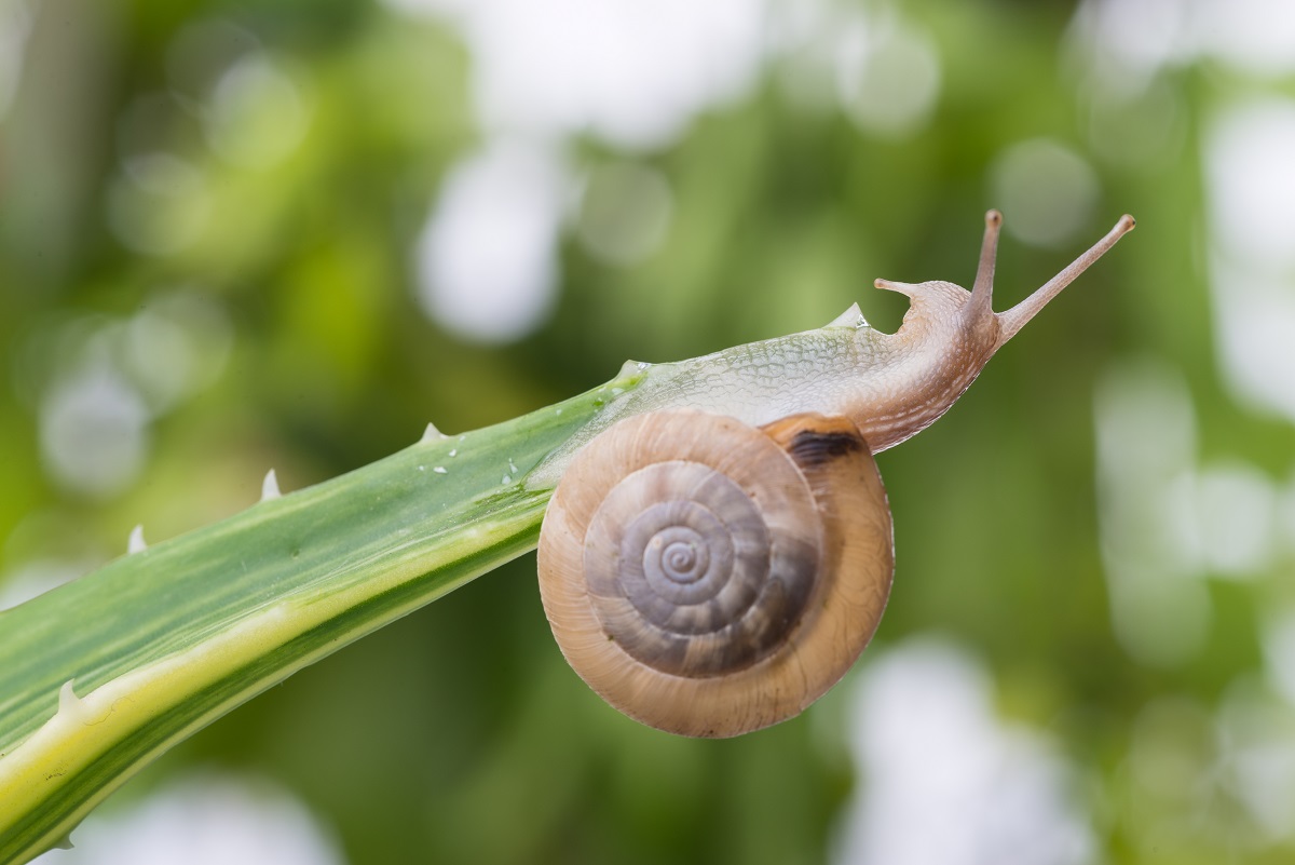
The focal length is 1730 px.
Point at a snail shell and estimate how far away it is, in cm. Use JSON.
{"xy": [718, 566], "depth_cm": 10.6}
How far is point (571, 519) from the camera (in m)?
0.10
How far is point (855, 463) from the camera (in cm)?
10.9
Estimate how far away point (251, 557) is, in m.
0.10
